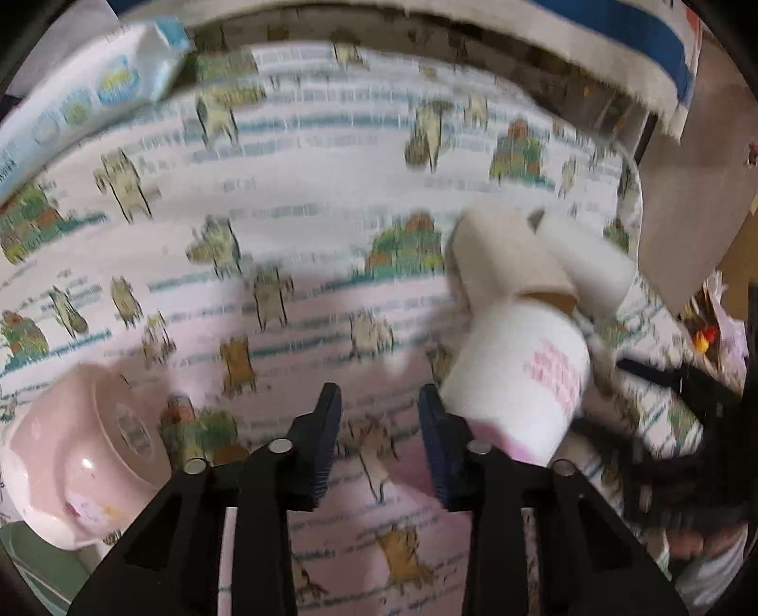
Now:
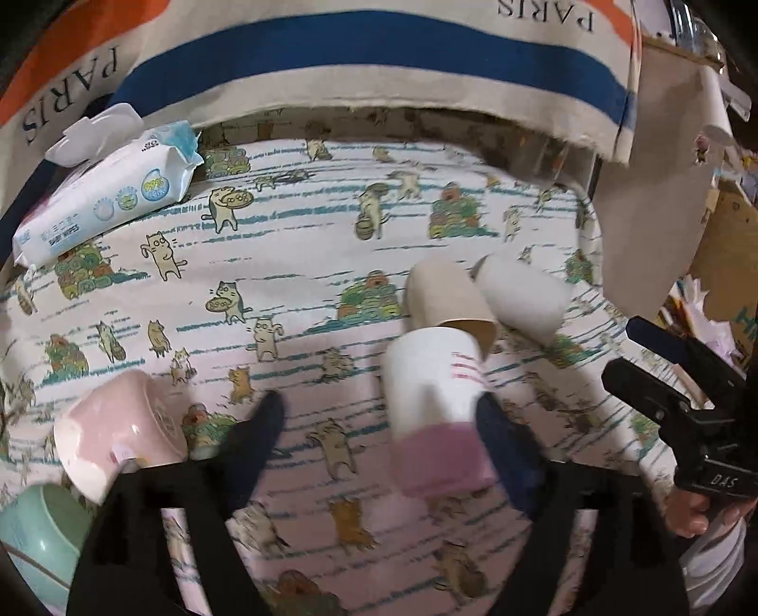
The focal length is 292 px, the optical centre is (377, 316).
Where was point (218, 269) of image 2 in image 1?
[204, 201]
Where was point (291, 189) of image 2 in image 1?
[323, 90]
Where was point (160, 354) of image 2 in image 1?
[129, 323]
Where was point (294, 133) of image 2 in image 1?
[317, 39]
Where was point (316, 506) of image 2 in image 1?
[357, 541]
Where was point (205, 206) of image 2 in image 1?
[191, 110]
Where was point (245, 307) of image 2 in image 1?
[242, 253]
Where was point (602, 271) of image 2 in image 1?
[639, 246]
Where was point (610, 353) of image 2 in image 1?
[649, 335]
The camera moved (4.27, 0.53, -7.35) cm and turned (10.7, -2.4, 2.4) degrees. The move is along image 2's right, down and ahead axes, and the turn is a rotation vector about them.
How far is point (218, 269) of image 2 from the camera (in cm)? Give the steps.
Same point in image 1: (204, 201)
Lens distortion: too large to triangulate
Depth ≈ 23.3 cm
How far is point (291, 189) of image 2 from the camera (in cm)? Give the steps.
Same point in image 1: (323, 90)
Lens distortion: too large to triangulate
Depth ≈ 22.1 cm
